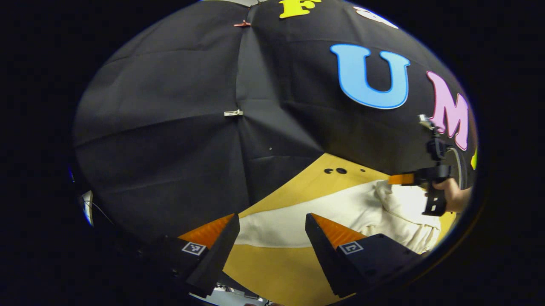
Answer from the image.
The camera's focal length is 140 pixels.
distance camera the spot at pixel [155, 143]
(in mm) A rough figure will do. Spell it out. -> three hundred seventy-five millimetres
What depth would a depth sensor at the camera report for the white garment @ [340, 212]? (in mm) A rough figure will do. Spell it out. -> three hundred twenty-seven millimetres
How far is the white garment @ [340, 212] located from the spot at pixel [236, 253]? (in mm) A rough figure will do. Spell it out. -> three hundred five millimetres
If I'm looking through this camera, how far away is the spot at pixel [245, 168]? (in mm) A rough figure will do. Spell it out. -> seven hundred thirty-five millimetres
